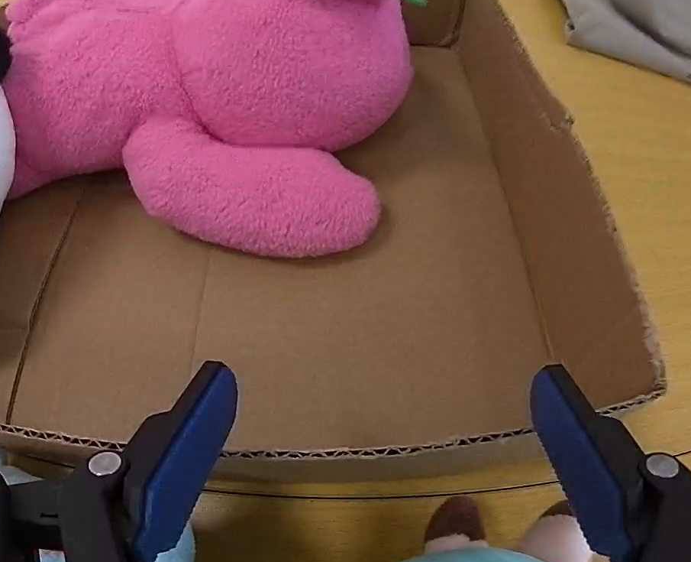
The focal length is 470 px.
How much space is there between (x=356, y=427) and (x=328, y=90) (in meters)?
0.156

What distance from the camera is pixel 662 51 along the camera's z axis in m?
0.374

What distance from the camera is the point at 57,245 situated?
24.2cm

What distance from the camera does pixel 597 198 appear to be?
0.163 meters

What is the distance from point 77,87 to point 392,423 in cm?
22.8

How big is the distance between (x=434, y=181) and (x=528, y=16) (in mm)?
317

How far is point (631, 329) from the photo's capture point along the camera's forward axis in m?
0.140

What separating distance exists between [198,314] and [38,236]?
0.127 m

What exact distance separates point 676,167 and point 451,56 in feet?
0.687

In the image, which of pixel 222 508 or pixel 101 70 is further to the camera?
pixel 101 70

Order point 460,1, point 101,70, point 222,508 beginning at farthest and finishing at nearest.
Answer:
point 460,1 → point 101,70 → point 222,508

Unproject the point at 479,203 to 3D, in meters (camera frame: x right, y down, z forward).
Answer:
(0.078, -0.045, 0.263)

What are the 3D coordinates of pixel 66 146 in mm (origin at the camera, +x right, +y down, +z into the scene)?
(-156, -70, 219)

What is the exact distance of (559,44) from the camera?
0.398 metres

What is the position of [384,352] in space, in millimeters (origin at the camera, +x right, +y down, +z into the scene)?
(18, 33, 214)

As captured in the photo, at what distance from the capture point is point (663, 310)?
9.05 inches

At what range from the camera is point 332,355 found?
0.213 metres

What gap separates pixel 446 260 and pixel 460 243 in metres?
0.014

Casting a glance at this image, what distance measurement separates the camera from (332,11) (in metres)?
0.196

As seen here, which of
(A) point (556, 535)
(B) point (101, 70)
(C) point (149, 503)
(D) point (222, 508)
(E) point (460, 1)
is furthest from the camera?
(E) point (460, 1)

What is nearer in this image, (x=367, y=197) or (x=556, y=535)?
(x=556, y=535)

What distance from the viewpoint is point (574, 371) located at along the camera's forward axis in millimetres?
182

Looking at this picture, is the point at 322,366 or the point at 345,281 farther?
the point at 345,281
